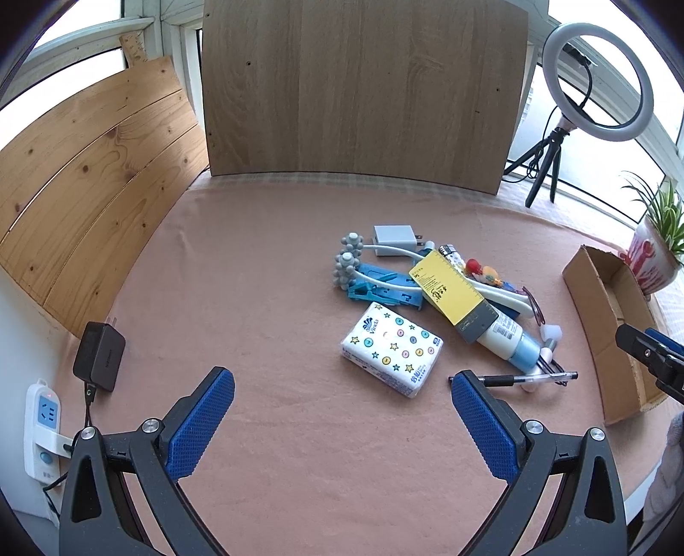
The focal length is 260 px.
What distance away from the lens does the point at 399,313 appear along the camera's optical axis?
26.1 centimetres

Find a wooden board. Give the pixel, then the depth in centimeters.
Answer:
[359, 90], 32.2 centimeters

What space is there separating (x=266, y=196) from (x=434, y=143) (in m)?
0.29

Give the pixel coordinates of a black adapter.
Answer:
(99, 356)

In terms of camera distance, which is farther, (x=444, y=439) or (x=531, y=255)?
(x=531, y=255)

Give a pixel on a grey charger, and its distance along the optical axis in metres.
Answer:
(393, 236), 0.295 metres

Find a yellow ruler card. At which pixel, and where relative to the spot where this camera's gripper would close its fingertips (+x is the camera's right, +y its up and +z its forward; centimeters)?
(454,291), offset (10.8, 3.5, 10.9)

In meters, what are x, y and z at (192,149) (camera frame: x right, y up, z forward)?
(-0.291, 0.273, 0.391)

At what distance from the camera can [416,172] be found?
1.368 ft

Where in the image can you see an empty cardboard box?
(599,325)

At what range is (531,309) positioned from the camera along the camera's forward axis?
237 millimetres

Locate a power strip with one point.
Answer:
[43,428]

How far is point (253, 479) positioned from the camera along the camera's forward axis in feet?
0.53

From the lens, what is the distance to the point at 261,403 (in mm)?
200

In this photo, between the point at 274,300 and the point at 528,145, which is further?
the point at 528,145

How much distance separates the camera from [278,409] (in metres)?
0.20

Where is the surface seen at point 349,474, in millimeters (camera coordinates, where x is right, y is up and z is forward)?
(4, -142, 170)

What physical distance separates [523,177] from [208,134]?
2.321 ft

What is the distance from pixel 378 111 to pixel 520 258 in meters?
0.32

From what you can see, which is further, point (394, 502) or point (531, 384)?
point (531, 384)

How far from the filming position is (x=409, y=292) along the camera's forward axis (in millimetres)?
266

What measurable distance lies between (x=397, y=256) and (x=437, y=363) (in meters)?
0.14

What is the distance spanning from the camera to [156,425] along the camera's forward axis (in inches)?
2.39
